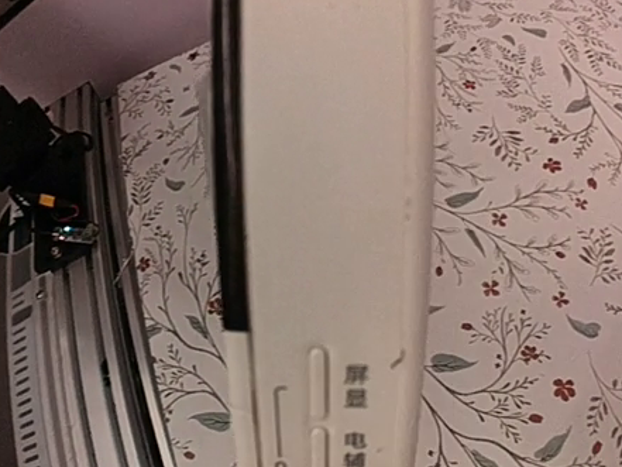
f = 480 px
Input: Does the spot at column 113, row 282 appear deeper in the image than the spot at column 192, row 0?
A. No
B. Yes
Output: A
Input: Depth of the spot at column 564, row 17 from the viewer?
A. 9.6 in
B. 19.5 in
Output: B
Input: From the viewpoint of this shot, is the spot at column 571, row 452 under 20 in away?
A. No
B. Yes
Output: B
